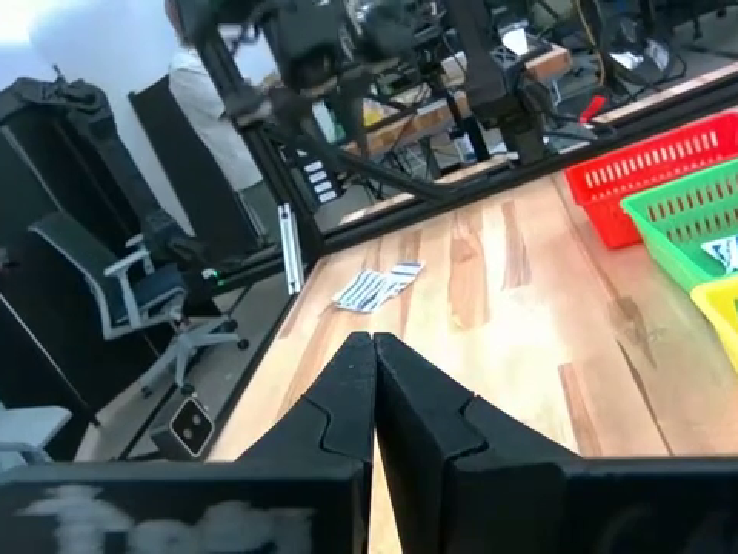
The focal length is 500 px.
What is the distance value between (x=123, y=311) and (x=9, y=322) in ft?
1.830

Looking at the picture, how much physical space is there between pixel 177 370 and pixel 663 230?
9.596ft

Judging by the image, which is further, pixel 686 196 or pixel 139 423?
pixel 139 423

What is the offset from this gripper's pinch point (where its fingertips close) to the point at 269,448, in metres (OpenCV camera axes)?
(-0.015, 0.003, -0.050)

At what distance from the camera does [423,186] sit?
2.646ft

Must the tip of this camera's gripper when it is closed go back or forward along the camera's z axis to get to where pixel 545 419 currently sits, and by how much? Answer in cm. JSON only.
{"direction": "forward", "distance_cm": 22.7}

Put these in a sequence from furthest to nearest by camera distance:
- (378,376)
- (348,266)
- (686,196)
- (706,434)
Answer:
(348,266), (686,196), (706,434), (378,376)

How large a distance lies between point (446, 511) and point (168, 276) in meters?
2.933

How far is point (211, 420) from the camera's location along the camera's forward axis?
1.585 ft

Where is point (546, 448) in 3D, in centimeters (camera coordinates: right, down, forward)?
(2.1, 2.1, 6.2)

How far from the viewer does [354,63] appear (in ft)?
1.477

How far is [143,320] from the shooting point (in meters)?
2.678

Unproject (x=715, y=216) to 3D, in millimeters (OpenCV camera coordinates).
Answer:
(277, -49, 418)

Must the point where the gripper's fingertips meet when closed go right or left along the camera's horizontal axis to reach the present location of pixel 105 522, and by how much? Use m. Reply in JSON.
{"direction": "left", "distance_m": 0.022}

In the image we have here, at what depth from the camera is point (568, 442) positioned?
0.314 meters

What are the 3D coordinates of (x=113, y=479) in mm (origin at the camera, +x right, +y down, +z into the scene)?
(-18, 14, 34)

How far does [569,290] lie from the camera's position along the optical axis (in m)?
0.454

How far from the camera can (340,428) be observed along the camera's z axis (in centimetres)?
6.5

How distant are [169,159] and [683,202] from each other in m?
3.617

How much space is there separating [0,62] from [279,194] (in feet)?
11.335

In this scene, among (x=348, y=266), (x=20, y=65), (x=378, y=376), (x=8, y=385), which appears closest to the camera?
(x=378, y=376)

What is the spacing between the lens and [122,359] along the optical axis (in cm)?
303.4

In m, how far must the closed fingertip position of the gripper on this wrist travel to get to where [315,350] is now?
0.457

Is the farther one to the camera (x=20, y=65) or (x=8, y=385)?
(x=20, y=65)

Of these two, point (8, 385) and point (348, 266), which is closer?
point (348, 266)

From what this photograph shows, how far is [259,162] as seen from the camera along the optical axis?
30.96 inches

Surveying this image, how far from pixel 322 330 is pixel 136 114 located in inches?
137.95
